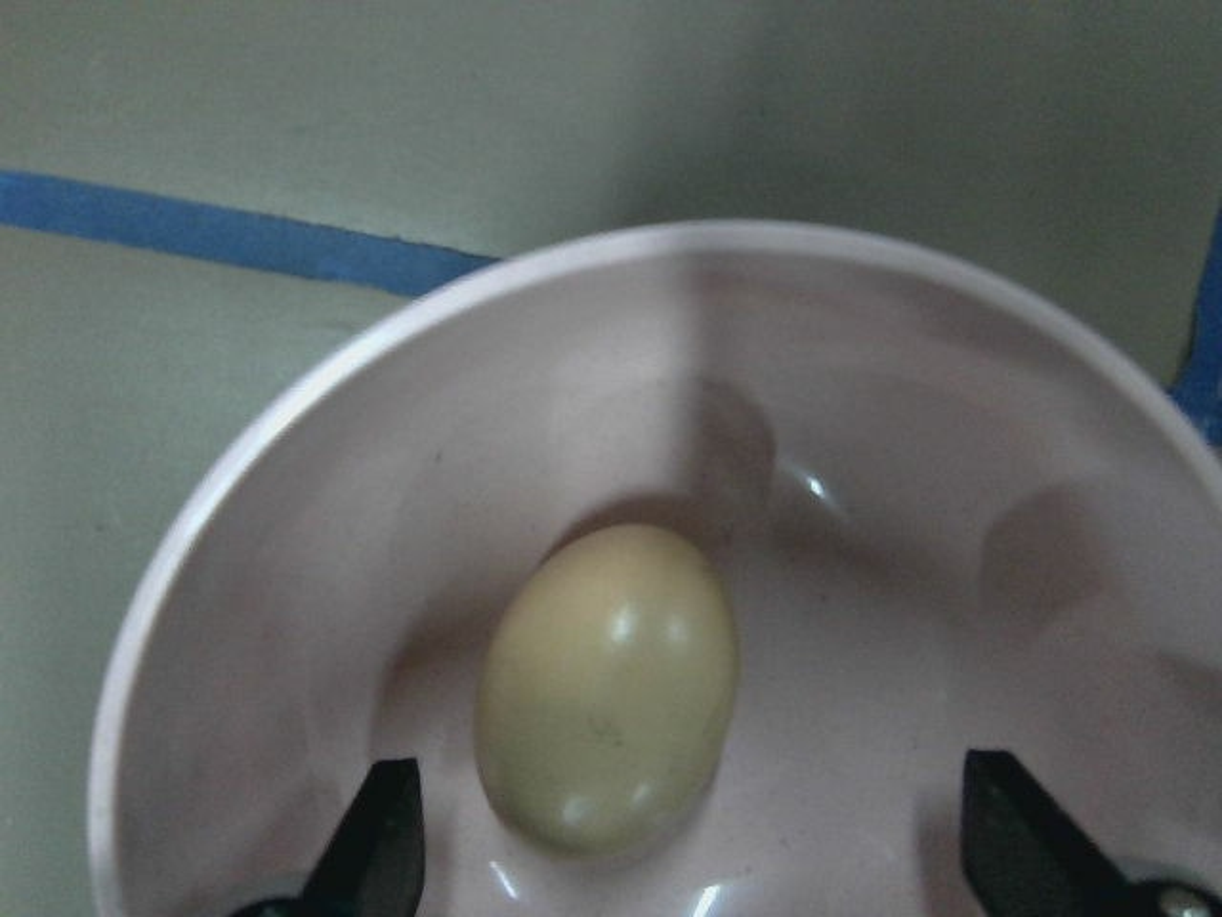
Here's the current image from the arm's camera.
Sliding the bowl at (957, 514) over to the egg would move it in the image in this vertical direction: down.
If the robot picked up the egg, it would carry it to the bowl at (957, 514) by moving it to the right in the frame.
